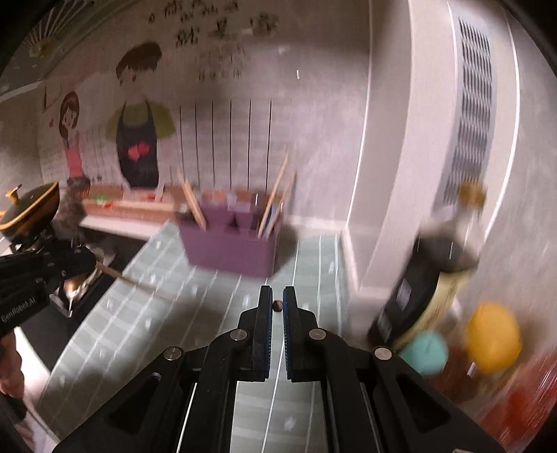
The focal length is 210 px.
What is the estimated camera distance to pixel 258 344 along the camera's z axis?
7.6 centimetres

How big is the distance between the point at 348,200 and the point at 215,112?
1.113ft

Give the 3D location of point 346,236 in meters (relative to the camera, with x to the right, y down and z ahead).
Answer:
(0.146, -0.001, 0.440)

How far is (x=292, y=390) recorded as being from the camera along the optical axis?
0.22m

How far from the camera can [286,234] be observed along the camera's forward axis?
1.621 feet

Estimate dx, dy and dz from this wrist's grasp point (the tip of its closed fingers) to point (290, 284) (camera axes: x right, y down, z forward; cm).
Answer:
(2.2, 5.3, 26.1)

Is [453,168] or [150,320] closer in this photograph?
[453,168]

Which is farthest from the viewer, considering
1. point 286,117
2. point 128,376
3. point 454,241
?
point 286,117

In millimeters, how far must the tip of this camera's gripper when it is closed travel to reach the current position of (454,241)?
190

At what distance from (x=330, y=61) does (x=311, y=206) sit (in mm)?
311

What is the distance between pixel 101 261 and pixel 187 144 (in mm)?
343

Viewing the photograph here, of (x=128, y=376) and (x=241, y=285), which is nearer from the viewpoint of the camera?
(x=128, y=376)

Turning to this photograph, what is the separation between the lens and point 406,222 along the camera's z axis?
9.37 inches

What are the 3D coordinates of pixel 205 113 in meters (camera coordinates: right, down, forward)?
(-0.153, -0.257, 0.379)

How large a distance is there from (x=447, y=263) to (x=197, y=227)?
362 millimetres

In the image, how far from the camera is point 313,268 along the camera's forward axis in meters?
0.42

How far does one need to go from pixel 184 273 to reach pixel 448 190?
1.521ft

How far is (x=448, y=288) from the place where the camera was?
169 millimetres

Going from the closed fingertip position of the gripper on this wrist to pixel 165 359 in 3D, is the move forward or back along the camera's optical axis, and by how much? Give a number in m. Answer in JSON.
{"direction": "back", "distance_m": 0.069}

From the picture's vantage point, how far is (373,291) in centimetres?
30.5

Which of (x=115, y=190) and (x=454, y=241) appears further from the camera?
(x=115, y=190)

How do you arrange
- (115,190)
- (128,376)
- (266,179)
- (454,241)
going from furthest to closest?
1. (115,190)
2. (266,179)
3. (128,376)
4. (454,241)

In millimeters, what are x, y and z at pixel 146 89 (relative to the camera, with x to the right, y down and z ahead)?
(-313, -349, 348)

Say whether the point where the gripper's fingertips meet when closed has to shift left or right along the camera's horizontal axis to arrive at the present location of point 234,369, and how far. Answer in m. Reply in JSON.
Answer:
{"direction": "left", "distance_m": 0.017}

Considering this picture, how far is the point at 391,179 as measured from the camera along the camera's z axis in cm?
22.6

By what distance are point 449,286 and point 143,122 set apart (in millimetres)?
652

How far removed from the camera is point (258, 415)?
19.2 cm
